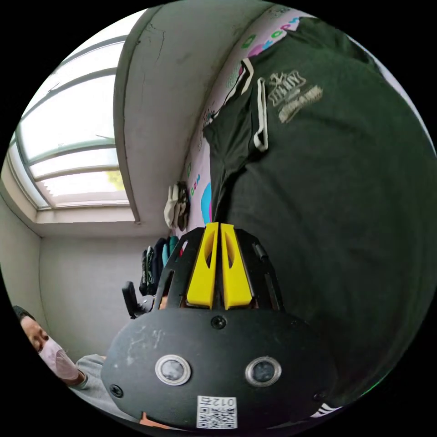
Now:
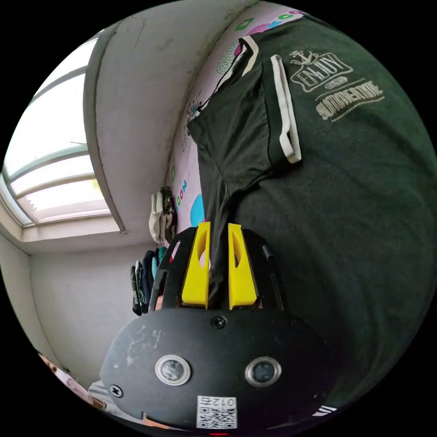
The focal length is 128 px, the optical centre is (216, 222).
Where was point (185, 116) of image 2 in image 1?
[202, 121]
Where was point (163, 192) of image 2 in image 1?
[179, 185]
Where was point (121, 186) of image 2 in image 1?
[142, 178]
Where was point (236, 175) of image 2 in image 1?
[232, 163]
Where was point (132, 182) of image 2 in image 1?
[152, 176]
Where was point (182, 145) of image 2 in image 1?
[198, 146]
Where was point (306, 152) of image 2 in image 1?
[271, 143]
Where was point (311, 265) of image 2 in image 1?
[275, 213]
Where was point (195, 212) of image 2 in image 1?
[205, 198]
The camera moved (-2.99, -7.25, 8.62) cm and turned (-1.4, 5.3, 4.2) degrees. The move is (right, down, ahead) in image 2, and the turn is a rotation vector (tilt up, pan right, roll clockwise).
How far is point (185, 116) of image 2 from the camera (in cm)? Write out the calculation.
Same point in image 1: (202, 121)
Lens distortion: too large to triangulate
Depth ≈ 45.3 cm
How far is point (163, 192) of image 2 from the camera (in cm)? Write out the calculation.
Same point in image 1: (179, 185)
Lens distortion: small
Without the rotation = (179, 185) rotated by (1.4, -5.3, -4.2) degrees = (163, 184)
Parallax in y = 184 − 192 = -8 px, too small to triangulate
Depth ≈ 72.5 cm
